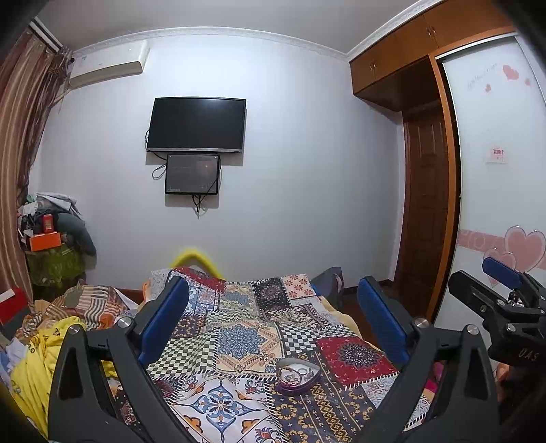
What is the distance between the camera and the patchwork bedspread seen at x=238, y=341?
1.6 ft
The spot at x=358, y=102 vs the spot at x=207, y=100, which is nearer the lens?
the spot at x=207, y=100
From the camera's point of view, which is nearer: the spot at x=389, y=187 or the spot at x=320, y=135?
the spot at x=320, y=135
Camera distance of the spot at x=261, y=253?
5.4 ft
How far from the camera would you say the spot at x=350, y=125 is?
5.7 ft
